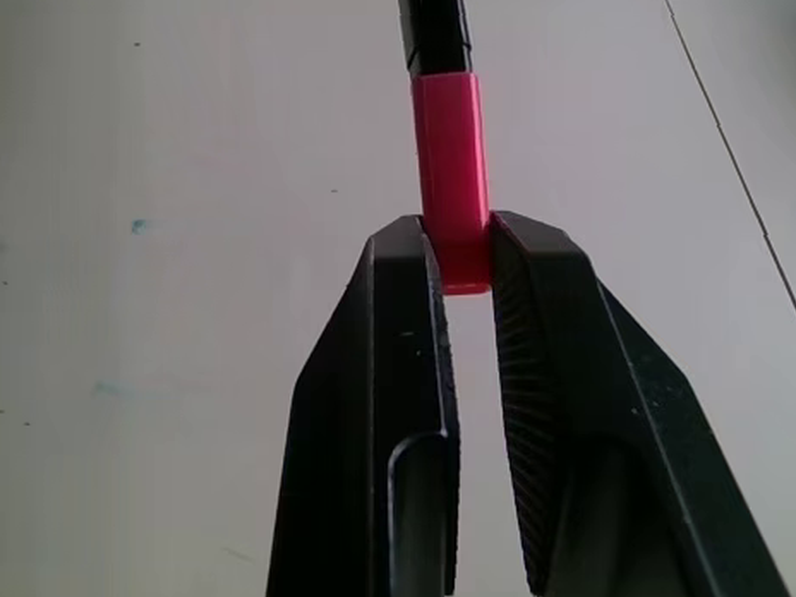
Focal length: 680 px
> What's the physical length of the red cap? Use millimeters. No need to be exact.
Maybe 33 mm.
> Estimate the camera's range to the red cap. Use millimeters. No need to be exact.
Roughly 99 mm.
